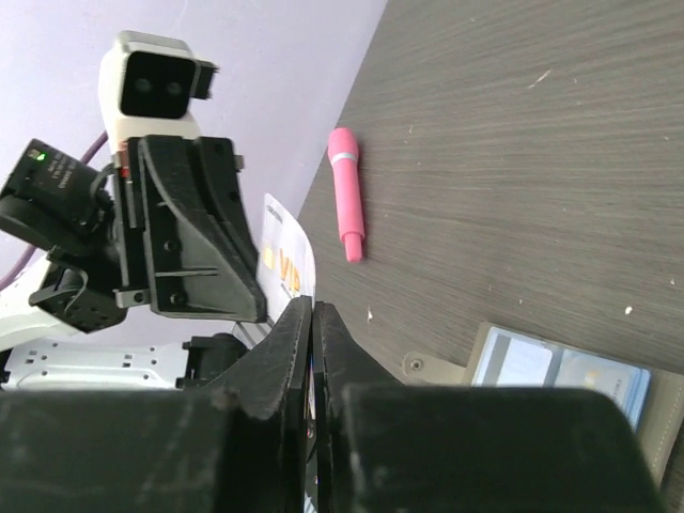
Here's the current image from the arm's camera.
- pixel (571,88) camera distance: 39.9 centimeters
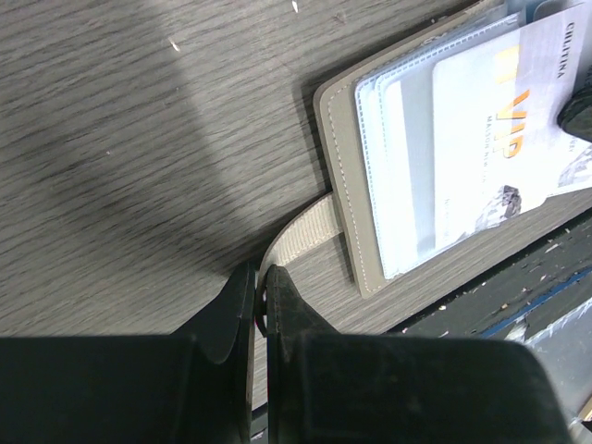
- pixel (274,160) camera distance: 13.0 centimeters
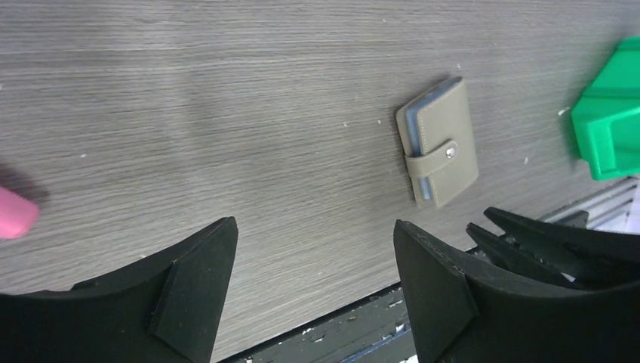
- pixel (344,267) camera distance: 30.1 centimeters
